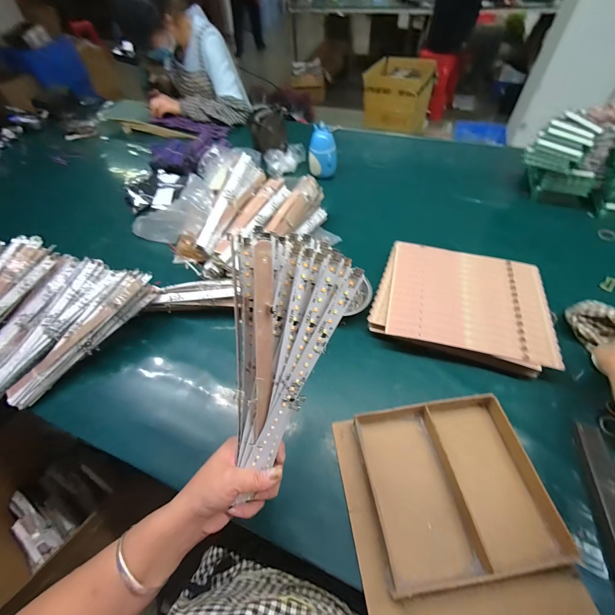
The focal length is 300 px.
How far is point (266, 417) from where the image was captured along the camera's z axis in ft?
0.998

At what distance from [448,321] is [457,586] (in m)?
0.364

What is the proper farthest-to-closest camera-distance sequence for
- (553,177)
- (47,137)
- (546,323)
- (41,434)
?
1. (47,137)
2. (41,434)
3. (553,177)
4. (546,323)

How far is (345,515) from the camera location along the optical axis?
40.3 cm

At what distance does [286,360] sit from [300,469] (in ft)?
0.827

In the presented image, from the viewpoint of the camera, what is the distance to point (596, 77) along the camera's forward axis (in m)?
1.549

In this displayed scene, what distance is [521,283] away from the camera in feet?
1.907

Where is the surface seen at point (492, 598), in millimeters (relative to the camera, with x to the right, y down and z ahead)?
(214, 336, 342)

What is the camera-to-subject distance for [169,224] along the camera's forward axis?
0.780 m

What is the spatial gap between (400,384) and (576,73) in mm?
2167

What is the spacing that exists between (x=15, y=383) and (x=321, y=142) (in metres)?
0.892

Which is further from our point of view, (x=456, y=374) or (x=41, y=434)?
(x=41, y=434)

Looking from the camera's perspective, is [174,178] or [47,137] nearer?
[174,178]

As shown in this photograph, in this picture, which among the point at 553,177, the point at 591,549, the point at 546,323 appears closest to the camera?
the point at 591,549

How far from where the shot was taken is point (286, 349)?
0.281 meters

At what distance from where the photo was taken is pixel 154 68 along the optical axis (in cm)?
125.4

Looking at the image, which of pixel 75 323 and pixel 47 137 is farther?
pixel 47 137

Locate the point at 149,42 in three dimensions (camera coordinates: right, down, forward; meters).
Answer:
(-0.574, -0.961, 1.076)

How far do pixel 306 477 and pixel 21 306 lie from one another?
62.1 centimetres

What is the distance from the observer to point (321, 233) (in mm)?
767

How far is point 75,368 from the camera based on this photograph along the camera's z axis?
536 millimetres

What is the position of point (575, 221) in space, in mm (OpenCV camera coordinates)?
(679, -216, 751)

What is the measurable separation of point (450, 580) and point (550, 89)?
238.3 centimetres
